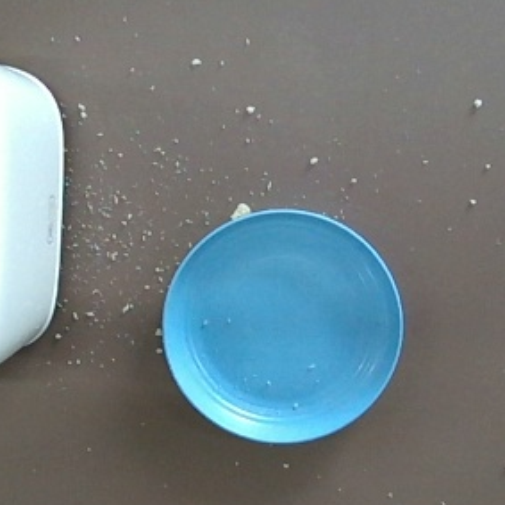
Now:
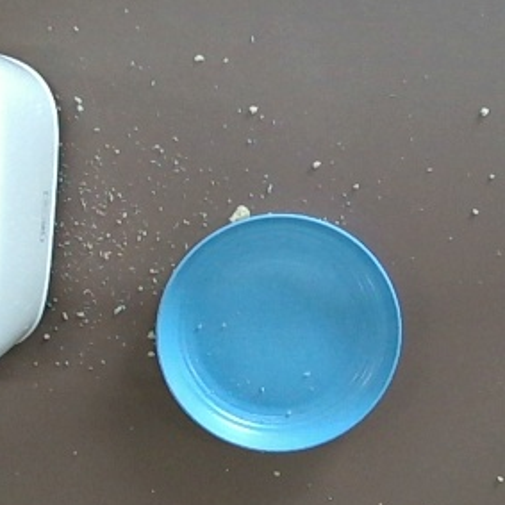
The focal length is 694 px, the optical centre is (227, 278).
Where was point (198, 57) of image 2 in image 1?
[196, 61]
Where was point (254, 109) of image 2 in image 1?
[251, 109]
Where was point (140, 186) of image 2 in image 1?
[143, 188]
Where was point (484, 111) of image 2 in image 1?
[477, 102]
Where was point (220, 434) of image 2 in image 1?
[228, 427]
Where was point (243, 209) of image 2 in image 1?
[244, 207]
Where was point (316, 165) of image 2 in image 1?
[314, 161]
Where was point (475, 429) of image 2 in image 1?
[481, 417]
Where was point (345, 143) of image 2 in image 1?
[341, 139]
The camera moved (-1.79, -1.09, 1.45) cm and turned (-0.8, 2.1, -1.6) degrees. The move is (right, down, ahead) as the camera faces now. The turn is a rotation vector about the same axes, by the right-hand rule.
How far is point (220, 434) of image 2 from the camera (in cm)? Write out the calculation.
In image 1: (228, 427)
Lens distortion: small
With the camera's turn undone = (228, 427) rotated by (0.8, -2.1, 1.6) degrees = (199, 417)
Parallax in x = 199 - 220 = -21 px
Pixels from centre = 199 - 227 = -28 px
Depth = (focal length * move right - pixels from centre * move ahead) / parallax = (694 * (-1.79) - (-28) * 1.45) / (-21) = (-1242.26 - (-40.6)) / (-21) = -1201.66 / (-21) = 57.2 cm
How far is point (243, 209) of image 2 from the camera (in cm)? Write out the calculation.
In image 1: (244, 207)
Lens distortion: small
With the camera's turn undone = (244, 207) rotated by (0.8, -2.1, 1.6) degrees = (221, 197)
Parallax in x = 221 - 243 = -22 px
Pixels from centre = 221 - 227 = -6 px
Depth = (focal length * move right - pixels from centre * move ahead) / parallax = (694 * (-1.79) - (-6) * 1.45) / (-22) = (-1242.26 - (-8.7)) / (-22) = -1233.56 / (-22) = 56.1 cm
